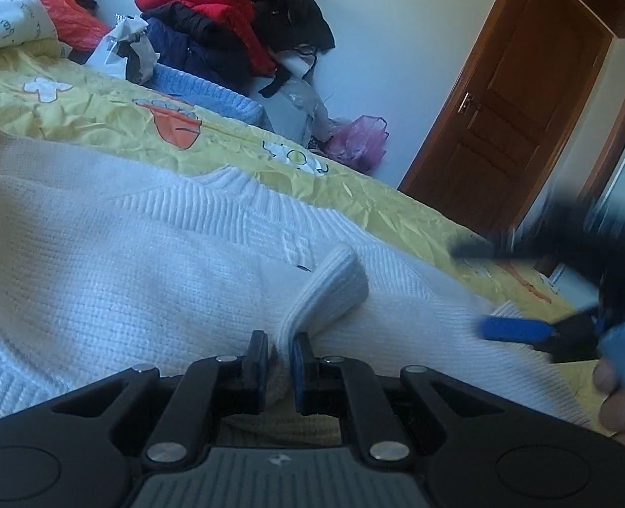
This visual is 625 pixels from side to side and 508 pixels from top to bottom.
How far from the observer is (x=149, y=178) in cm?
25.6

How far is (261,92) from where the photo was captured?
63.14 inches

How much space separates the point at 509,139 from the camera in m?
2.127

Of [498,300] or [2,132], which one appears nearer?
[2,132]

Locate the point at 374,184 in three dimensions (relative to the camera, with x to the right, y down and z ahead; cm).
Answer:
(10.1, -11.0, 59.7)

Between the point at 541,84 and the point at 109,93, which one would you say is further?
the point at 541,84

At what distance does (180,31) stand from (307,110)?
0.676 meters

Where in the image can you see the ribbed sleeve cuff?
(330, 288)

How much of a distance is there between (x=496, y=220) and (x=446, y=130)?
0.731 meters

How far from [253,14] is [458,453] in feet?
5.678

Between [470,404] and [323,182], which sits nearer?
[470,404]

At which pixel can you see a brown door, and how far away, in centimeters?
(512,115), 205.6 centimeters

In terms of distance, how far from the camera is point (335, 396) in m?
0.095

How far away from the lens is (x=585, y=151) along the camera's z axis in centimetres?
196.9

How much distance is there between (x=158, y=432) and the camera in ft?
0.204

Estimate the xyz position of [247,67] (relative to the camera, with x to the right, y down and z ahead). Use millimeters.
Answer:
(-264, -789, 1452)

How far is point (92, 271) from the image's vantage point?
0.135 m

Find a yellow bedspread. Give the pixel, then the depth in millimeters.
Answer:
[122, 110], 332 millimeters

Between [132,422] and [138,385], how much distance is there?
0.038ft

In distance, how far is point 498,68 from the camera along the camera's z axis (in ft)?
6.311
